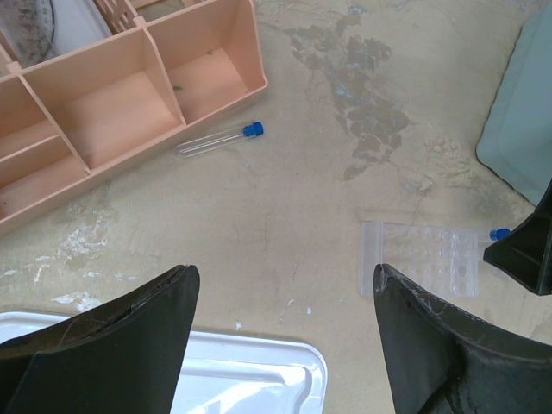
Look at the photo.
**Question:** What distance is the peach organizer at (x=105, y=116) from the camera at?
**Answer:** The distance between the lens and the peach organizer at (x=105, y=116) is 29.8 centimeters.

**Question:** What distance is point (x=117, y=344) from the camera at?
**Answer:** The distance between the lens and point (x=117, y=344) is 8.6 centimeters.

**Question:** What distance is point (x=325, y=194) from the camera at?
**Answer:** The distance between the lens and point (x=325, y=194) is 38.2 centimeters.

